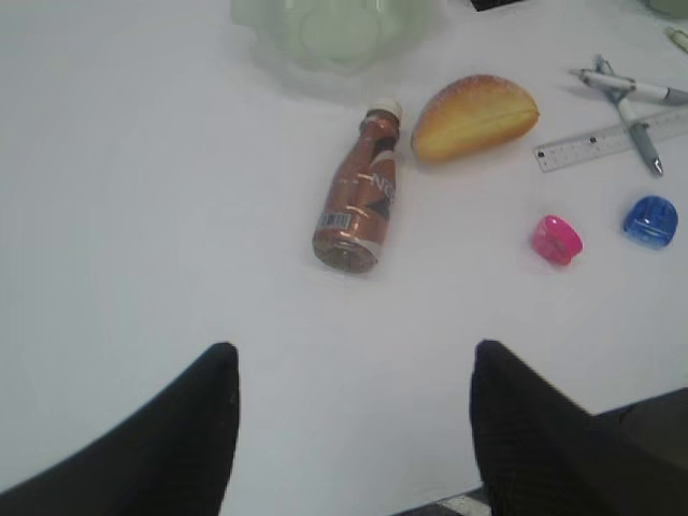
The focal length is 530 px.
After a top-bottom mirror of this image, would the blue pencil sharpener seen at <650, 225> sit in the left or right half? right
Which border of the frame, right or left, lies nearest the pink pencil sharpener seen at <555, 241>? right
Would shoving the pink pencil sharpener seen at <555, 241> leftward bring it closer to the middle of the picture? yes
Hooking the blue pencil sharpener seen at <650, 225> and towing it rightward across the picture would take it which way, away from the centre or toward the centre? away from the centre
